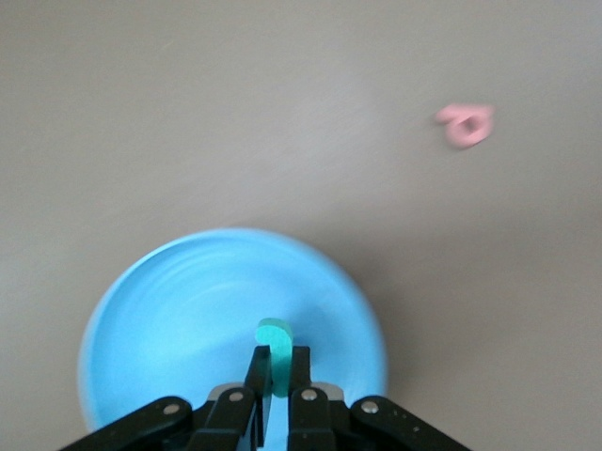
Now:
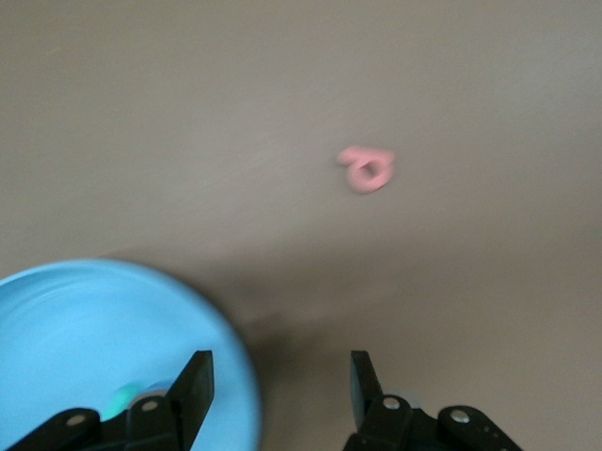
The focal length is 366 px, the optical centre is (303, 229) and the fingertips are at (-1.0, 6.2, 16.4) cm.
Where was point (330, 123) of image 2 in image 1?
[427, 83]
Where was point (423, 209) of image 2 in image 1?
[524, 159]
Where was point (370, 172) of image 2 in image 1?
[469, 128]
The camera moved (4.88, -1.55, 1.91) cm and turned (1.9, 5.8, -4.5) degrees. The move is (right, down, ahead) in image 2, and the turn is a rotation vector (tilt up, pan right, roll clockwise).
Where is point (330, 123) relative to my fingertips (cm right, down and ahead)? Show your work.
Same point in image 1: (427, 83)
Lens distortion: small
Corrected for the turn = (427, 83) rotated by (-1.9, -5.8, 4.5) degrees = (396, 109)
Shift in x = 396 − 330 = 66 px
Pixels from centre = 396 − 303 = 93 px
Depth = (focal length × move right − pixels from centre × move ahead) ÷ shift = (366 × 4.88 − 93 × 1.91) ÷ 66 = (1786.08 − 177.63) ÷ 66 = 1608.45 ÷ 66 = 24.4 cm
Right of the camera = (x − centre x) × depth ÷ focal length = (330 − 303) × 24.4 ÷ 366 = 1.8 cm
Down from the camera = (y − centre y) × depth ÷ focal length = (123 − 229) × 24.4 ÷ 366 = -7.1 cm
From the fingertips = (right, down, depth) − fingertips = (1.8, -7.1, 24.4) − (-1.0, 6.2, 16.4) = (2.8, -13.3, 8.0) cm
Would closing now pinch that exact spot? no
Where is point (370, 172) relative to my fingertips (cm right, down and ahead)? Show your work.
Same point in image 1: (469, 128)
Lens distortion: small
Corrected for the turn = (469, 128) rotated by (-1.9, -5.8, 4.5) degrees = (432, 156)
Shift in x = 432 − 370 = 62 px
Pixels from centre = 432 − 303 = 129 px
Depth = (focal length × move right − pixels from centre × move ahead) ÷ shift = (366 × 4.88 − 129 × 1.91) ÷ 62 = (1786.08 − 246.39) ÷ 62 = 1539.69 ÷ 62 = 24.8 cm
Right of the camera = (x − centre x) × depth ÷ focal length = (370 − 303) × 24.8 ÷ 366 = 4.5 cm
Down from the camera = (y − centre y) × depth ÷ focal length = (172 − 229) × 24.8 ÷ 366 = -3.9 cm
From the fingertips = (right, down, depth) − fingertips = (4.5, -3.9, 24.8) − (-1.0, 6.2, 16.4) = (5.5, -10.1, 8.4) cm
Would closing now pinch that exact spot? no
